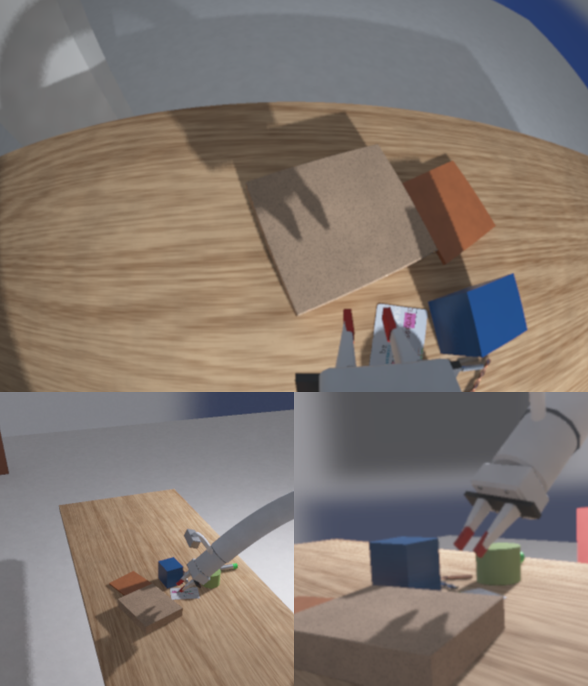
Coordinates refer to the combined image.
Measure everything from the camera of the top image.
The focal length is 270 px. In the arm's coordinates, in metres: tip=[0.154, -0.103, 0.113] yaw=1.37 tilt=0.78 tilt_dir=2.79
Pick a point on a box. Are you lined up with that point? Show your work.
Box: at (337, 225)
Spot straight below the gripper: (345, 317)
Error right in the image ≈ -0.012 m
Error up in the image ≈ 0.077 m
Image right, in the arm's axes = (cos(yaw), sin(yaw)) = (cos(1.37), sin(1.37)) = (0.199, 0.980)
Image up, in the arm's axes = (-sin(yaw), cos(yaw)) = (-0.980, 0.199)
Move = error right * image right + error up * image up = -0.012 * (0.199, 0.980) + 0.077 * (-0.980, 0.199) = (-0.078, 0.004) m
Target = tip + move = (0.154, -0.103) + (-0.078, 0.004) = (0.076, -0.099) m
Length of the move = sqrt((-0.078)^2 + 0.004^2) = 0.078 m
Lined up (within 0.02 m)? 0.078 >= 0.02, so no
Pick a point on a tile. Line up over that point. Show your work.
Tile: at (449, 210)
Spot straight below the gripper: (345, 317)
Error right in the image ≈ 0.125 m
Error up in the image ≈ 0.111 m
Image right, in the arm's axes = (cos(yaw), sin(yaw)) = (cos(1.37), sin(1.37)) = (0.199, 0.980)
Image up, in the arm's axes = (-sin(yaw), cos(yaw)) = (-0.980, 0.199)
Move = error right * image right + error up * image up = 0.125 * (0.199, 0.980) + 0.111 * (-0.980, 0.199) = (-0.084, 0.145) m
Target = tip + move = (0.154, -0.103) + (-0.084, 0.145) = (0.070, 0.042) m
Length of the move = sqrt((-0.084)^2 + 0.145^2) = 0.168 m
Lined up already (within 0.02 m)? 0.168 >= 0.02, so no
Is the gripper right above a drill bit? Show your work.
Drill bit: at (471, 367)
Spot straight below the gripper: (345, 317)
Error right in the image ≈ 0.134 m
Error up in the image ≈ -0.063 m
Image right, in the arm's axes = (cos(yaw), sin(yaw)) = (cos(1.37), sin(1.37)) = (0.199, 0.980)
Image up, in the arm's axes = (-sin(yaw), cos(yaw)) = (-0.980, 0.199)
Move = error right * image right + error up * image up = 0.134 * (0.199, 0.980) + (-0.063) * (-0.980, 0.199) = (0.088, 0.119) m
Target = tip + move = (0.154, -0.103) + (0.088, 0.119) = (0.242, 0.016) m
Length of the move = sqrt(0.088^2 + 0.119^2) = 0.148 m
Lined up (within 0.02 m)? 0.148 >= 0.02, so no
